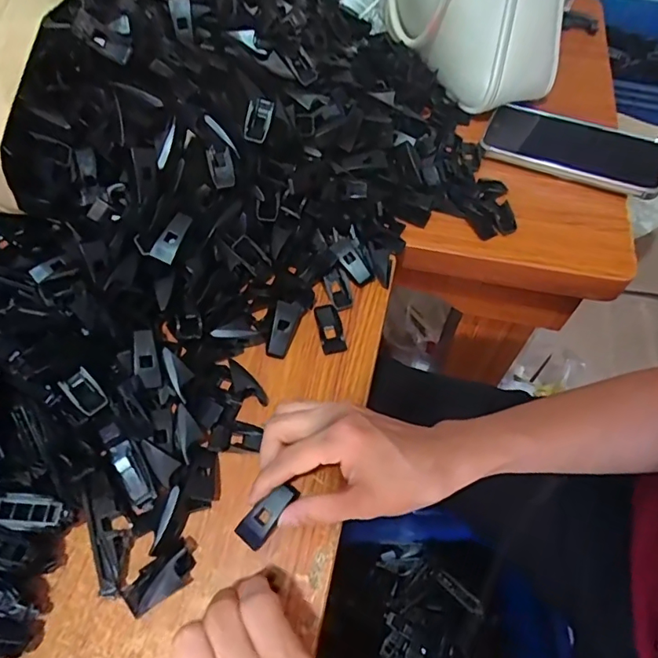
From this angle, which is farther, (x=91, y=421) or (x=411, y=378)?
(x=411, y=378)

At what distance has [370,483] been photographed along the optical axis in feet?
0.95

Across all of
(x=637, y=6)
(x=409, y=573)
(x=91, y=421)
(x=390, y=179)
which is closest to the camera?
(x=91, y=421)

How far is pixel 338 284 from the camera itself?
0.42 metres

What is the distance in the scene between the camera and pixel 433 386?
57.5cm

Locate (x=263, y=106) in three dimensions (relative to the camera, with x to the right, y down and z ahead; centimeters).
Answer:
(-5.3, -17.9, 40.7)

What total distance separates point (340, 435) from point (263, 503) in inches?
2.80

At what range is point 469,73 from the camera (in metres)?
0.52

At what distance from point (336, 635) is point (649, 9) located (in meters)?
1.53

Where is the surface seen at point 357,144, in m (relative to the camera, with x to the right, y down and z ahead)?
(0.026, -0.166, 0.454)

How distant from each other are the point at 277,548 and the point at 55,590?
0.439 feet

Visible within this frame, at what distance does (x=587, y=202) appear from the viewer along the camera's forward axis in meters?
0.47

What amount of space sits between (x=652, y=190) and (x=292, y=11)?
1.211ft

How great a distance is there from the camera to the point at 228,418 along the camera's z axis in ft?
1.15

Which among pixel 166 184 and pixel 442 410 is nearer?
pixel 166 184

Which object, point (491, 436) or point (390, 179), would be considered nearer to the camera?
point (491, 436)

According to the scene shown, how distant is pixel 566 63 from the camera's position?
56.1cm

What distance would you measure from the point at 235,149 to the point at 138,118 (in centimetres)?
7.2

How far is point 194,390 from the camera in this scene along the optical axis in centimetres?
35.7

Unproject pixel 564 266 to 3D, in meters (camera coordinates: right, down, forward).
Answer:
(0.202, -0.054, 0.434)

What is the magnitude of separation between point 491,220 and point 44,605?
43.7 cm

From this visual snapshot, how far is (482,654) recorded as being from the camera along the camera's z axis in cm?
64.8

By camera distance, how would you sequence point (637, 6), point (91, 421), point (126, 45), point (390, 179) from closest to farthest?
point (91, 421) < point (126, 45) < point (390, 179) < point (637, 6)
